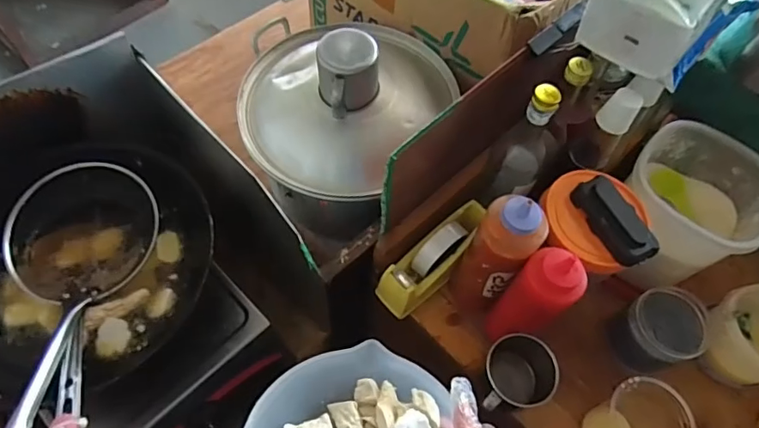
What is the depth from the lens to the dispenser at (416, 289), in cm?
68.6
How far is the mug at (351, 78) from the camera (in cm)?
65.0
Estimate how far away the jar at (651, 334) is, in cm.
65.1
